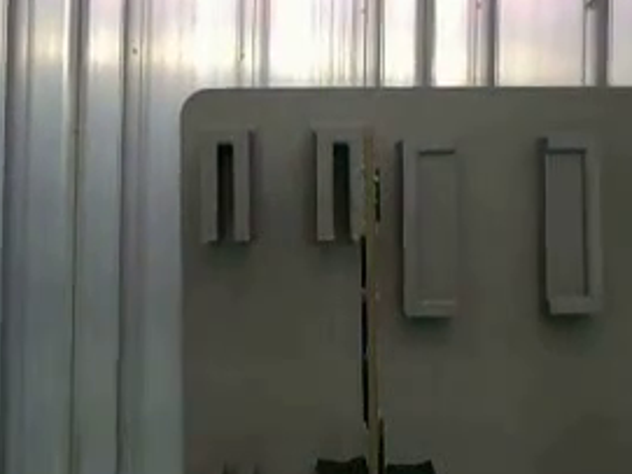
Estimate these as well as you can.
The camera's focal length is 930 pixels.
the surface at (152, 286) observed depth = 31.9 centimetres
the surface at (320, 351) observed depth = 31.2 centimetres
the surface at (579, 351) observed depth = 31.5 centimetres
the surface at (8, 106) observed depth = 31.4 centimetres
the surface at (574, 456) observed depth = 31.7 centimetres
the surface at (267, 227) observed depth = 30.9 centimetres
